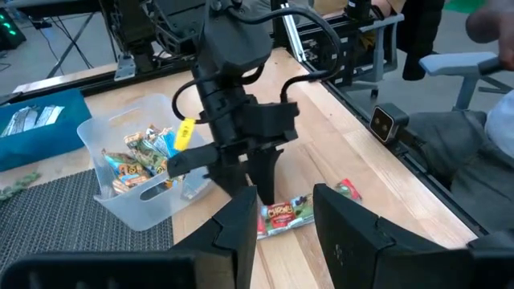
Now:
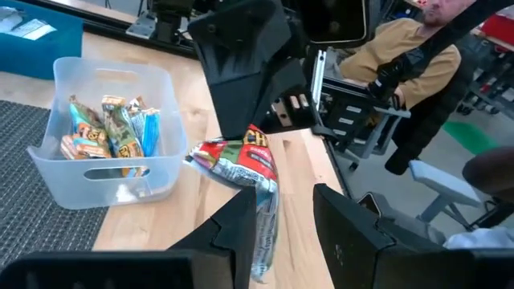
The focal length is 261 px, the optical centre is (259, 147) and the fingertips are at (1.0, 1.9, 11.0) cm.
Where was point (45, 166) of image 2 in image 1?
[111, 204]
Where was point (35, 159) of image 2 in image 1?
[102, 202]
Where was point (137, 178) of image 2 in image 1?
[180, 185]
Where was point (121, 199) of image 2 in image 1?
[177, 207]
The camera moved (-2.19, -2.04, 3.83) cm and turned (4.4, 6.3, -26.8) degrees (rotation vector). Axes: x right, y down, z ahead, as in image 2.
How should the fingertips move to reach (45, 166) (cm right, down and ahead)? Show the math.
In image 1: (111, 204)
Lens distortion: small
Corrected for the turn = (111, 204) rotated by (-4.4, -6.3, 26.8) degrees = (54, 143)
Disparity in y = 143 − 166 = -23 px
Pixels from centre = 143 − 147 = -4 px
Depth = (focal length × move down − pixels from centre × move ahead) / disparity = (261 × (-2.04) − (-4) × 3.83) / (-23) = (-532.44 − (-15.32)) / (-23) = -517.12 / (-23) = 22.5 cm
Right of the camera ≈ -18.7 cm
Down from the camera ≈ 1.7 cm
From the fingertips = (right, down, depth) − fingertips = (-18.7, 1.7, 22.5) − (1.0, 1.9, 11.0) = (-19.7, -0.2, 11.5) cm
Between the fingers? no
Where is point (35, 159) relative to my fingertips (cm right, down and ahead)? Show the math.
In image 1: (102, 202)
Lens distortion: small
Corrected for the turn = (102, 202) rotated by (-4.4, -6.3, 26.8) degrees = (45, 137)
Disparity in y = 137 − 159 = -22 px
Pixels from centre = 137 − 147 = -10 px
Depth = (focal length × move down − pixels from centre × move ahead) / disparity = (261 × (-2.04) − (-10) × 3.83) / (-22) = (-532.44 − (-38.3)) / (-22) = -494.14 / (-22) = 22.5 cm
Right of the camera ≈ -19.5 cm
Down from the camera ≈ 1.1 cm
From the fingertips = (right, down, depth) − fingertips = (-19.5, 1.1, 22.5) − (1.0, 1.9, 11.0) = (-20.5, -0.8, 11.5) cm
Between the fingers? no
